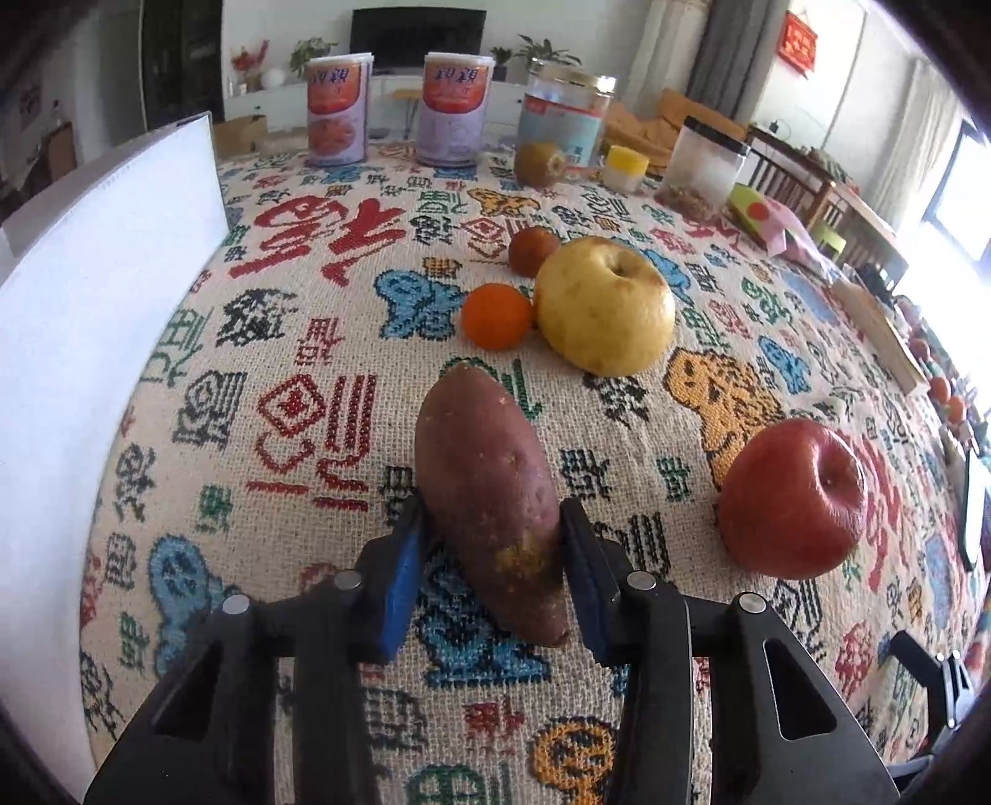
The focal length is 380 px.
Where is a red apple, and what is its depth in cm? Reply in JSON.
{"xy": [793, 496], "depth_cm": 9.8}
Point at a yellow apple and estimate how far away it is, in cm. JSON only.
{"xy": [604, 307], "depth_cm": 14.5}
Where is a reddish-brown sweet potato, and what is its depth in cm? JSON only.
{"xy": [490, 490], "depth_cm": 10.2}
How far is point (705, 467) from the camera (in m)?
0.16
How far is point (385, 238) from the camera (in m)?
0.22
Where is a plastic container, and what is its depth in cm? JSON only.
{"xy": [707, 161], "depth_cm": 30.9}
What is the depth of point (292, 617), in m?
0.07
